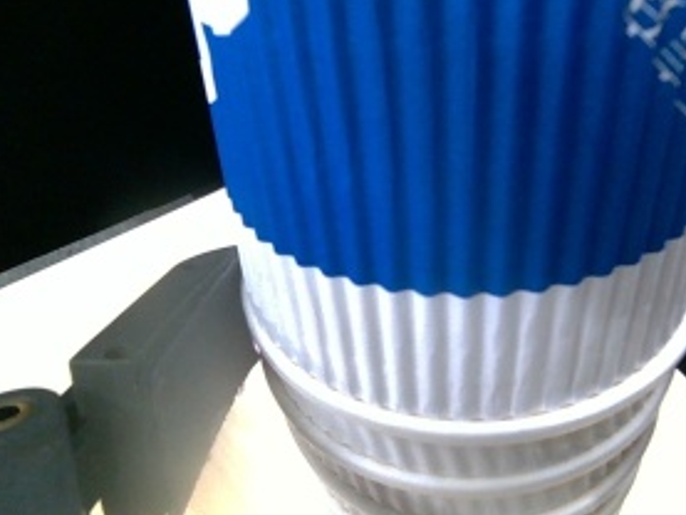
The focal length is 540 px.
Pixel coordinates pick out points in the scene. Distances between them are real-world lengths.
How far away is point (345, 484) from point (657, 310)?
1.80 inches

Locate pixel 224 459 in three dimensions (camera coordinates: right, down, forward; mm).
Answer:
(-77, 133, 371)

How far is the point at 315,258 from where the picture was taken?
5.2cm

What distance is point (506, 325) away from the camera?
49mm

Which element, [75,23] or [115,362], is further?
[75,23]

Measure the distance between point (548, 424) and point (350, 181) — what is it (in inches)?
1.31

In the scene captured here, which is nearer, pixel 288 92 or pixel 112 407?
pixel 288 92

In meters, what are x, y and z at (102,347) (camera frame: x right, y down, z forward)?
(-0.029, 0.011, 0.070)

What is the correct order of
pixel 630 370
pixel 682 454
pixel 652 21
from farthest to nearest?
pixel 682 454 > pixel 630 370 > pixel 652 21

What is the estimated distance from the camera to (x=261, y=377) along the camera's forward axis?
416 millimetres

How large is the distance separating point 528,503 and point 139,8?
0.571m

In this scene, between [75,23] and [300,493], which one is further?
[75,23]

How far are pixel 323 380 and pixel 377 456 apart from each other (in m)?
0.012

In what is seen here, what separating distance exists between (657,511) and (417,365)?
32.7 cm

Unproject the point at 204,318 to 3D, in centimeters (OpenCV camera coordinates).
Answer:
(-1.9, 0.8, 7.9)

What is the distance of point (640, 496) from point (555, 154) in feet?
1.119

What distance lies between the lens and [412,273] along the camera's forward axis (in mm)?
48

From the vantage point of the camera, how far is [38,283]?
0.545 meters

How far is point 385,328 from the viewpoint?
52mm

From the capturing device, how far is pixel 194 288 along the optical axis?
83 mm

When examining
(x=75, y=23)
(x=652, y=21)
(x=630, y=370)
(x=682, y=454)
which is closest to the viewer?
(x=652, y=21)

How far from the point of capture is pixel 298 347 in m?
0.062

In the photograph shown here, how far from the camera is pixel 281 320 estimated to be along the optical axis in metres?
0.063
